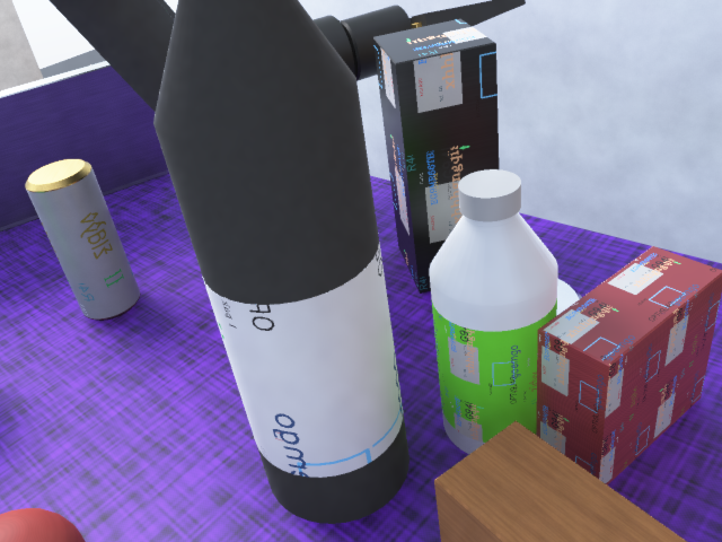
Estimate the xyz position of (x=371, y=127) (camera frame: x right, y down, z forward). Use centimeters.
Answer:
(1.7, -22.9, 106.4)

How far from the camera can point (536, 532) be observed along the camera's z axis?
28.4 centimetres

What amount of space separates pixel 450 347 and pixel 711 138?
0.53m

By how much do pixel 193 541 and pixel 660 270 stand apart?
0.986ft

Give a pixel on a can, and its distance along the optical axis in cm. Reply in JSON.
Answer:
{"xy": [84, 237], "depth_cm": 52.2}

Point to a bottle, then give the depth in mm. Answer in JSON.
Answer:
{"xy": [490, 311], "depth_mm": 334}

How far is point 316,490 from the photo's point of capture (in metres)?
0.36

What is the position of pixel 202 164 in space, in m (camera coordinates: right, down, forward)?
(-0.062, -0.041, 0.255)

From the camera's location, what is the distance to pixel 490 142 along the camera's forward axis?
0.48 meters

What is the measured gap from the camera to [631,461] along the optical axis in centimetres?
38.2

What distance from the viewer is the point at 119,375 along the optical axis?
505 mm

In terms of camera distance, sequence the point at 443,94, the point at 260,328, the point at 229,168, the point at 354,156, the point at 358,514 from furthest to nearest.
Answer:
1. the point at 443,94
2. the point at 358,514
3. the point at 260,328
4. the point at 354,156
5. the point at 229,168

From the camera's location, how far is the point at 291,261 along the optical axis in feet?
0.91

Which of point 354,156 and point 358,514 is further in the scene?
point 358,514

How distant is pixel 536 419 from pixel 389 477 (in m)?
0.09

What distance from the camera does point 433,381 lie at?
45.7 centimetres

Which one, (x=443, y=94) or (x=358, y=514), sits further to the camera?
(x=443, y=94)

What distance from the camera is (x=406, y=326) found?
1.671 feet

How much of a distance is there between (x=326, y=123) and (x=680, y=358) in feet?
0.79
